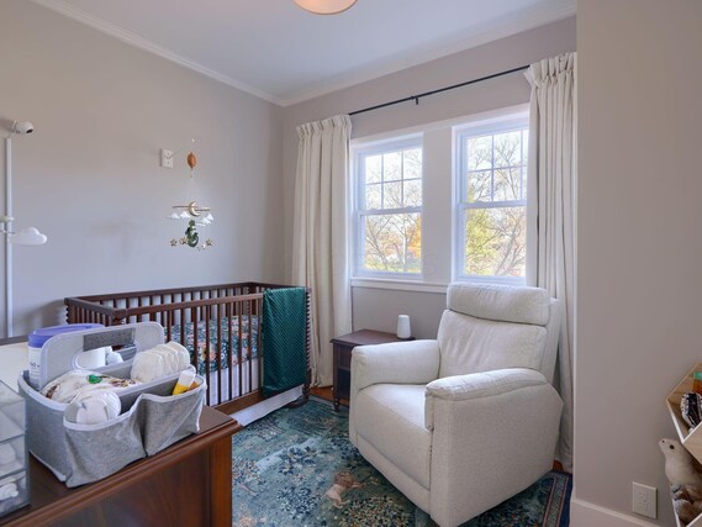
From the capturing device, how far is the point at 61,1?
221cm

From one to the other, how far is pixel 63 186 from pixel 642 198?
2967mm

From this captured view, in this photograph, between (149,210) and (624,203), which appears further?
(149,210)

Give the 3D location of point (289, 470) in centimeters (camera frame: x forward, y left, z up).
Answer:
(198, 32, -109)

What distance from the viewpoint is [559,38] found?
2.20 metres

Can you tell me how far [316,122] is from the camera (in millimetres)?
3273

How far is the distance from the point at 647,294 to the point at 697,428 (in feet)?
1.71

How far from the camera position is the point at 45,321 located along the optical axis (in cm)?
225

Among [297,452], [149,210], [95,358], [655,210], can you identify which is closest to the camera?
[95,358]

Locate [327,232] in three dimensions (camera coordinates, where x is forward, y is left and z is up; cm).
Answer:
(321, 20, 26)

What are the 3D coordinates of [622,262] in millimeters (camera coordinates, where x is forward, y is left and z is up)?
(1406, -1034, 5)

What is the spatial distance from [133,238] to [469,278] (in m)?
2.37

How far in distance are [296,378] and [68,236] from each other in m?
1.72

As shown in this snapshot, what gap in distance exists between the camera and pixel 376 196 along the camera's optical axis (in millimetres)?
3187

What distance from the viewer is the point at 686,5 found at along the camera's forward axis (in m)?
1.28

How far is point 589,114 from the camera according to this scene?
1472 mm

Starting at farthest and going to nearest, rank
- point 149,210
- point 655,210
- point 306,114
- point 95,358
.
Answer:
1. point 306,114
2. point 149,210
3. point 655,210
4. point 95,358

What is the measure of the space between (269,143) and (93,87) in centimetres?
143

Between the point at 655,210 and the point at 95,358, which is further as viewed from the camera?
the point at 655,210

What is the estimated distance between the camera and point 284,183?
366cm

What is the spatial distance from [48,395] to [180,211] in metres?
2.43

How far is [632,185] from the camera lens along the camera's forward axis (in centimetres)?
138

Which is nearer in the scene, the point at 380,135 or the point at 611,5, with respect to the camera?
the point at 611,5
